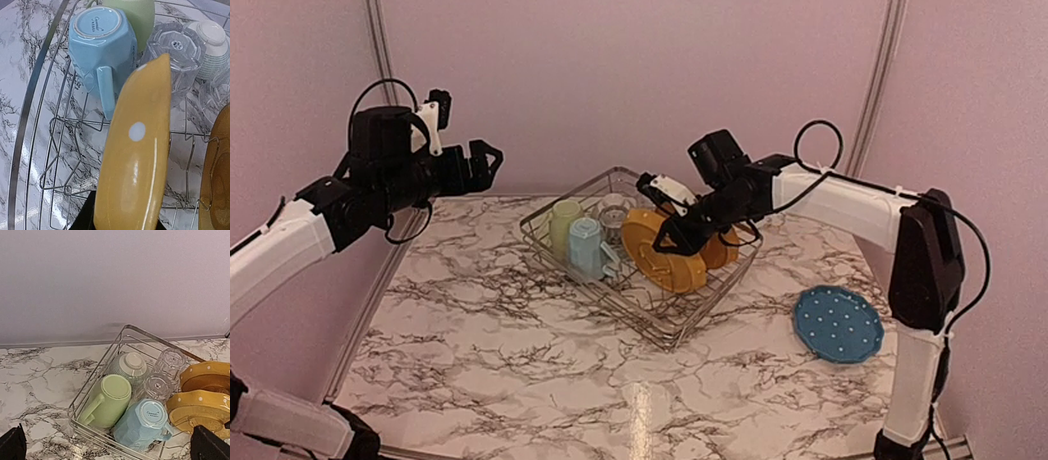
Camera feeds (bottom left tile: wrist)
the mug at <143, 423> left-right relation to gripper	right
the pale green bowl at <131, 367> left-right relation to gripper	right
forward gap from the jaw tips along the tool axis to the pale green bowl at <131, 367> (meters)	0.331
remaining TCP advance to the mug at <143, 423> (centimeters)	15.4
